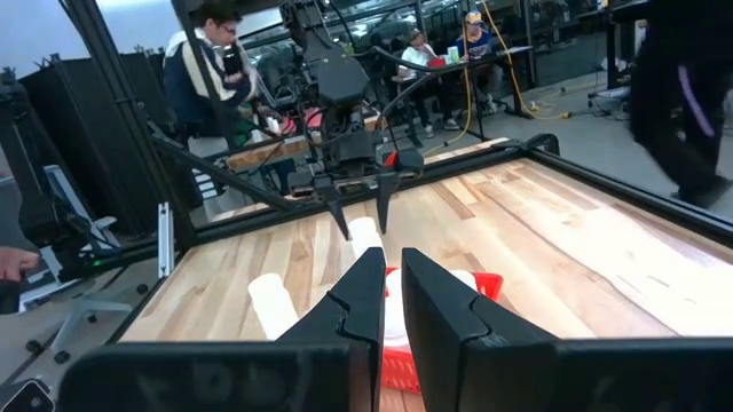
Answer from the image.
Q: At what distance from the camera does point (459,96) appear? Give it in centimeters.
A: 488.7 centimeters
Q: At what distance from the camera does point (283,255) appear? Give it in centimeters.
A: 62.9 centimeters
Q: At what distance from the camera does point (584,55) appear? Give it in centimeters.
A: 505.8 centimeters
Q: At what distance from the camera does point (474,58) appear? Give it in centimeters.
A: 452.9 centimeters
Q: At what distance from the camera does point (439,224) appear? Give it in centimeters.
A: 59.4 centimeters
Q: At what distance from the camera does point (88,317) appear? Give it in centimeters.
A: 231.8 centimeters
